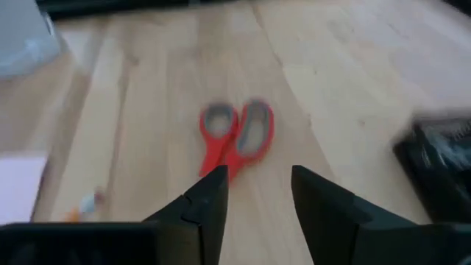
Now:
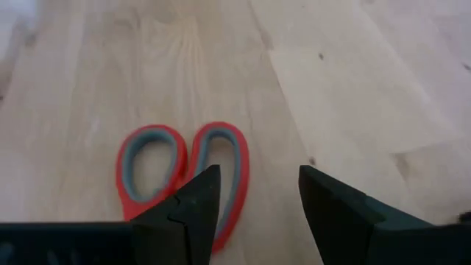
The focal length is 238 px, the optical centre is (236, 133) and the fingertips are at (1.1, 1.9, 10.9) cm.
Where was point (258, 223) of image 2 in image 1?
[282, 153]
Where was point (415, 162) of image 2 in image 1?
[369, 122]
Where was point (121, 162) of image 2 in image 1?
[203, 121]
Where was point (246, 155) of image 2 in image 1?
[272, 119]
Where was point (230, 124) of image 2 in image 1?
[263, 104]
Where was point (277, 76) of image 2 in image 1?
[287, 81]
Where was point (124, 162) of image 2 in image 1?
[204, 121]
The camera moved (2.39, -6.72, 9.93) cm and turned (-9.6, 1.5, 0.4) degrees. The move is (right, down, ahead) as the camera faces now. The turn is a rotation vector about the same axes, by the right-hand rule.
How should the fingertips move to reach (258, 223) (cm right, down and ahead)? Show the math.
In image 1: (282, 153)
Lens distortion: small
With the camera's turn undone = (282, 153) rotated by (9.6, -1.5, -0.4) degrees = (276, 113)
Parallax in y = 113 - 223 = -110 px
Pixels from centre = 113 - 133 = -20 px
Depth = (focal length · move down - pixels from centre · move ahead) / parallax = (238 · (-6.72) - (-20) · 9.93) / (-110) = (-1599.36 - (-198.6)) / (-110) = -1400.76 / (-110) = 12.7 cm
Right of the camera = (x - centre x) · depth / focal length = (258 - 236) · 12.7 / 238 = 1.2 cm
Down from the camera = (y - centre y) · depth / focal length = (223 - 133) · 12.7 / 238 = 4.8 cm
Offset = (right, down, depth) - fingertips = (1.2, 4.8, 12.7) - (1.1, 1.9, 10.9) = (0.1, 2.9, 1.8) cm
Would the fingertips close on that exact spot? no
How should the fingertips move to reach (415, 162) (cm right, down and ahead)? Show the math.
In image 1: (369, 122)
Lens distortion: small
With the camera's turn undone = (369, 122) rotated by (9.6, -1.5, -0.4) degrees = (364, 81)
Parallax in y = 81 - 162 = -81 px
Pixels from centre = 81 - 133 = -52 px
Depth = (focal length · move down - pixels from centre · move ahead) / parallax = (238 · (-6.72) - (-52) · 9.93) / (-81) = (-1599.36 - (-516.36)) / (-81) = -1083 / (-81) = 13.4 cm
Right of the camera = (x - centre x) · depth / focal length = (415 - 236) · 13.4 / 238 = 10.1 cm
Down from the camera = (y - centre y) · depth / focal length = (162 - 133) · 13.4 / 238 = 1.6 cm
Offset = (right, down, depth) - fingertips = (10.1, 1.6, 13.4) - (1.1, 1.9, 10.9) = (9.0, -0.3, 2.5) cm
Would the fingertips close on that exact spot? no
